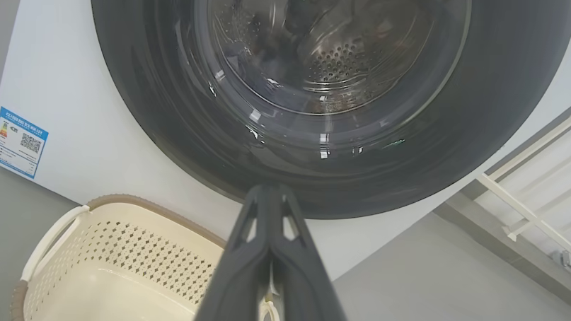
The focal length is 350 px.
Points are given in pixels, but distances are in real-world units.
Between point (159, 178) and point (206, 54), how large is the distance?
0.209 meters

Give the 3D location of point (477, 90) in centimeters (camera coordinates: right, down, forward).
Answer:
(21.1, -7.7, 37.2)

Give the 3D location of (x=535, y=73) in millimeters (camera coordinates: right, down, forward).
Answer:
(256, -89, 342)

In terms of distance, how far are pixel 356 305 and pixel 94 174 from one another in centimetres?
60.8

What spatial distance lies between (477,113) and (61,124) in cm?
52.6

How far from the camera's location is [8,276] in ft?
1.443

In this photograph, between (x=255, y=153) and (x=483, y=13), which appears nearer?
(x=483, y=13)

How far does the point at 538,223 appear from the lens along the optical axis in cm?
147.8

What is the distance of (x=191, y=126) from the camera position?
0.405 metres

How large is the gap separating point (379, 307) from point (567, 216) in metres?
1.172

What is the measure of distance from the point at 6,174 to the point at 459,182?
671 mm

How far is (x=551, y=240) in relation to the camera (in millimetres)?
1553

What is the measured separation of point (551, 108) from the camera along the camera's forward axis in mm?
408

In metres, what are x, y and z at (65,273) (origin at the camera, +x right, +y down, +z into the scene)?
(-0.301, 0.156, 0.472)

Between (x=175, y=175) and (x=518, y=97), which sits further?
(x=175, y=175)

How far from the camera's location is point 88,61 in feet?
1.307

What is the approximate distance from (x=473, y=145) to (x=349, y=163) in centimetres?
14.6

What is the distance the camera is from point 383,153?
43.8 centimetres

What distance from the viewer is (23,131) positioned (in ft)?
1.525

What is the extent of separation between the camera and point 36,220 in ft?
1.650
